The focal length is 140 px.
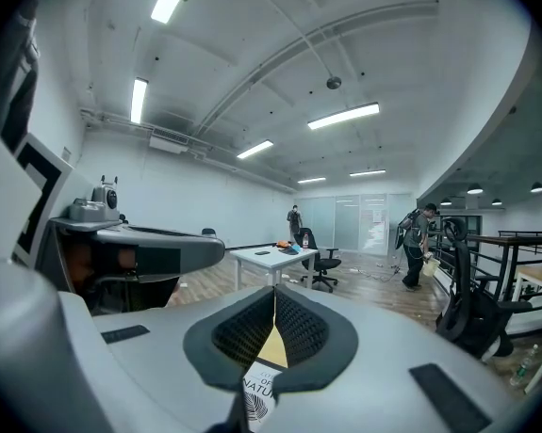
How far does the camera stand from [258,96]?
2400 millimetres

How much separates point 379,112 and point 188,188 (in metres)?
5.273

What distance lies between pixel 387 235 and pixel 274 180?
4844 mm

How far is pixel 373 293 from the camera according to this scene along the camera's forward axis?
1830mm

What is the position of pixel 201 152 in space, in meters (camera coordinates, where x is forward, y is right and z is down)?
(3.488, -1.903, -1.723)

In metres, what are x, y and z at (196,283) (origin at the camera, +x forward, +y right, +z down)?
(2.110, -1.243, 1.121)

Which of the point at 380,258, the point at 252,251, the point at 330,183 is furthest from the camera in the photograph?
the point at 330,183

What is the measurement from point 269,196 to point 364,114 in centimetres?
475.2

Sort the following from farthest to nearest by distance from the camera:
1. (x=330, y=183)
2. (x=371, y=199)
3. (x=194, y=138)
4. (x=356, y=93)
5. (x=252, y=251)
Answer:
(x=330, y=183)
(x=371, y=199)
(x=194, y=138)
(x=356, y=93)
(x=252, y=251)

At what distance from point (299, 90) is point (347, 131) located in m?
1.850

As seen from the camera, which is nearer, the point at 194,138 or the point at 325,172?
the point at 194,138

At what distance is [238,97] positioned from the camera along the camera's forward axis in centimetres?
215.7

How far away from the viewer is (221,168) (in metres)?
4.546

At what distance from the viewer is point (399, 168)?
4027 mm

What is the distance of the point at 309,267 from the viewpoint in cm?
168.0

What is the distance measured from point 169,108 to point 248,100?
68.67 inches

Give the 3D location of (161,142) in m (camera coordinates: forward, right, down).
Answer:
(2.732, -2.640, -1.767)

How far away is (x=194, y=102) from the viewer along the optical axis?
221.6cm

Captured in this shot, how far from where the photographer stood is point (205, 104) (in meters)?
2.306

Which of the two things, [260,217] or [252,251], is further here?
[260,217]

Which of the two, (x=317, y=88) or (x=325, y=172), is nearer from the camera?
(x=317, y=88)

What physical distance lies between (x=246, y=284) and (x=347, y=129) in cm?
434.5

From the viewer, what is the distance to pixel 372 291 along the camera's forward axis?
6.220 feet
